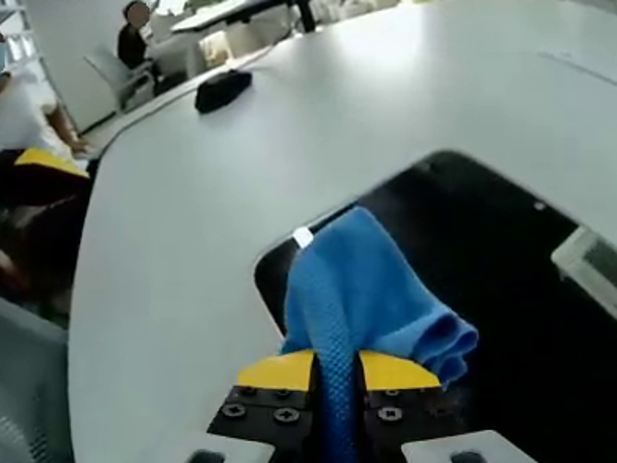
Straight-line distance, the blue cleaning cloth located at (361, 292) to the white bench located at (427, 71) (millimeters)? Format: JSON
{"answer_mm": 300}
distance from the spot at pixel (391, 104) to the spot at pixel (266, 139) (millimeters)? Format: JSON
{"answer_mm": 119}
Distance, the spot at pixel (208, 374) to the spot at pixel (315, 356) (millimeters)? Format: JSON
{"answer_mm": 72}
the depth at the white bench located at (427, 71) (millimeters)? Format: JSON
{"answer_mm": 320}
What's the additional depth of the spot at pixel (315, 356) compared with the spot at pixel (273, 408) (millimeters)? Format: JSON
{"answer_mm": 28}
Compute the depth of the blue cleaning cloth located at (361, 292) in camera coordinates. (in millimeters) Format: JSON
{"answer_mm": 124}
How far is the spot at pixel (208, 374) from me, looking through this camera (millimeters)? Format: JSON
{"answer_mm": 147}
